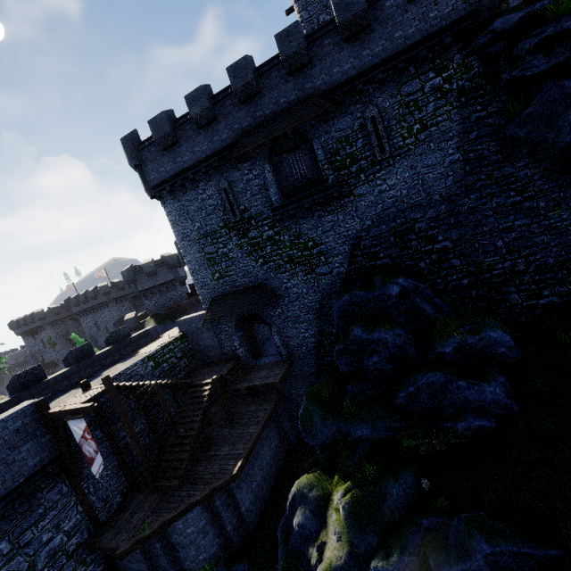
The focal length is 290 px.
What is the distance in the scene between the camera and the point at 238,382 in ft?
60.0

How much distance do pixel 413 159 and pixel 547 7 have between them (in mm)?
6477

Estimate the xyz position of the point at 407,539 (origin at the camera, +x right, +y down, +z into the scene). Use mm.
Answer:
(4456, 9287, 10445)

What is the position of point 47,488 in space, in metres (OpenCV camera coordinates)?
(-10.28, 8.78, 12.34)

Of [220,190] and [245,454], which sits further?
[220,190]

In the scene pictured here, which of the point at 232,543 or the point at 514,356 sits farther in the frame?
the point at 232,543

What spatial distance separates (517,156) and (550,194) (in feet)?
7.11

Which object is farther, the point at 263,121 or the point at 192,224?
the point at 192,224

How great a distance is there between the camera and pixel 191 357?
21844mm

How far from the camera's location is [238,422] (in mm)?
18391

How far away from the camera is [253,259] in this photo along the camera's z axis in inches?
738

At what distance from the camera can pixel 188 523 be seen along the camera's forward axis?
42.5 feet

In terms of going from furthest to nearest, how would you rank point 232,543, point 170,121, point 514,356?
1. point 170,121
2. point 232,543
3. point 514,356

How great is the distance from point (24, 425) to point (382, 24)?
23627 millimetres

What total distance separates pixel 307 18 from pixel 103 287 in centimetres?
4838

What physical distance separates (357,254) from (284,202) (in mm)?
5188

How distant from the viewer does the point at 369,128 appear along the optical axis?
48.2ft

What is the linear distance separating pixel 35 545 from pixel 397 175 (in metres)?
23.1

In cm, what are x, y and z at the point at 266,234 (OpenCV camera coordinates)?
(-121, -324, 1803)

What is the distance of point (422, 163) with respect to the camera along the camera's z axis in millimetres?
14461

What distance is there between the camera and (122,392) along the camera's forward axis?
16359 mm

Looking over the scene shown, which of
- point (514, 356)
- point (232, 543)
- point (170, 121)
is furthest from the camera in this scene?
point (170, 121)

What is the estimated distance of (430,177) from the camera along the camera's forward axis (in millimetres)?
14508
